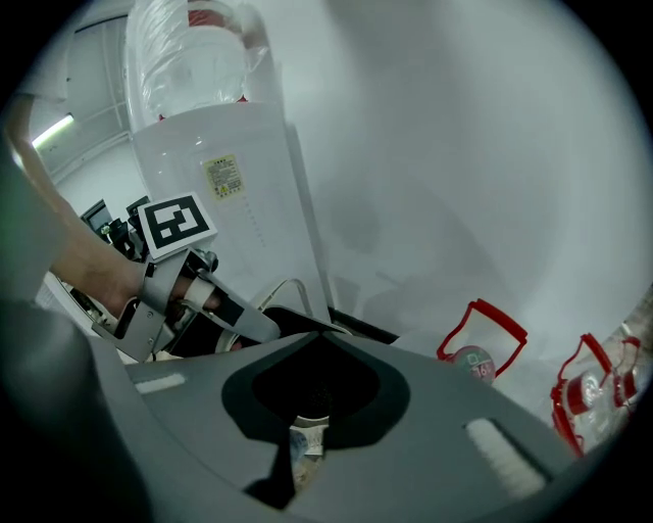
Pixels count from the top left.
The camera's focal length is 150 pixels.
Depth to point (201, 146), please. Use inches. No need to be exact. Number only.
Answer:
7
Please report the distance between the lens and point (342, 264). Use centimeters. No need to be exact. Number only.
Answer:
46
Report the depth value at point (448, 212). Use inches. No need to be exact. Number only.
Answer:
9
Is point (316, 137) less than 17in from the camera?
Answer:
yes
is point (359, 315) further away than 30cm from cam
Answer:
yes
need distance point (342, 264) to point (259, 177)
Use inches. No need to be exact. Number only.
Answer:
12
